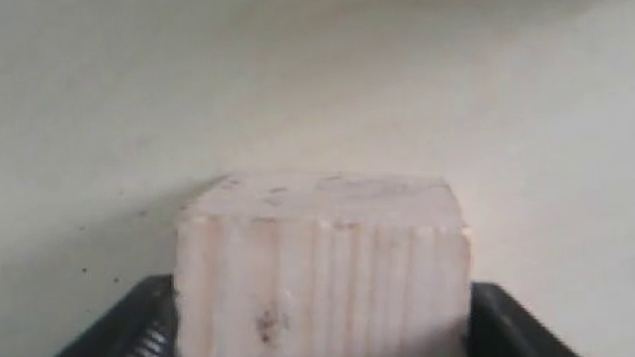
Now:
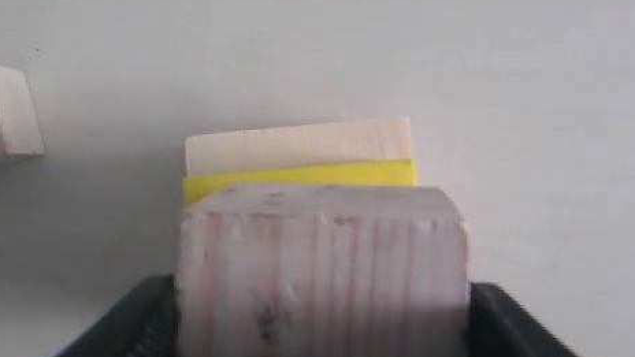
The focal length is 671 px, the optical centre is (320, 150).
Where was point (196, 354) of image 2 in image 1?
moved
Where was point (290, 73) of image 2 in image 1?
out of view
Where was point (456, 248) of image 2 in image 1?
moved
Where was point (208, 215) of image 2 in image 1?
moved
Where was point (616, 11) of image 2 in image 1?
out of view
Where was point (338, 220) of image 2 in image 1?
moved
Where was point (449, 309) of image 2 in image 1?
moved
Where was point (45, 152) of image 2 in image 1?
out of view
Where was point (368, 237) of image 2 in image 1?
moved
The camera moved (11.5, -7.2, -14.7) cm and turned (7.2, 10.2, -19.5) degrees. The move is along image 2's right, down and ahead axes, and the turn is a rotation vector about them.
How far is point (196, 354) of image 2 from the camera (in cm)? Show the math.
In image 1: it moved, so can't triangulate
Estimated depth ~ 10.4 cm
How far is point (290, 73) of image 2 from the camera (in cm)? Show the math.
In image 1: out of view, so can't triangulate
Estimated depth ~ 30.7 cm
